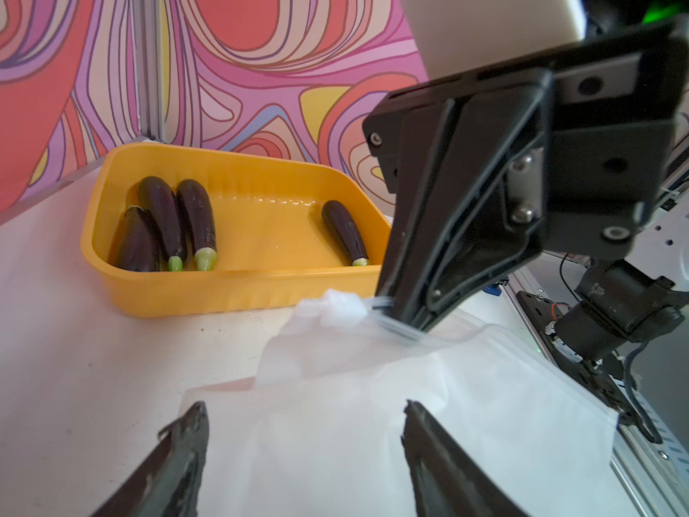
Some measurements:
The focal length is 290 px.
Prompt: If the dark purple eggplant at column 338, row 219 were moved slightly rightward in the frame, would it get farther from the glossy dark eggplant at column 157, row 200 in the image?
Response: yes

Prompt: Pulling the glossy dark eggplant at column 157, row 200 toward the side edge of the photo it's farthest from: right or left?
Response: right

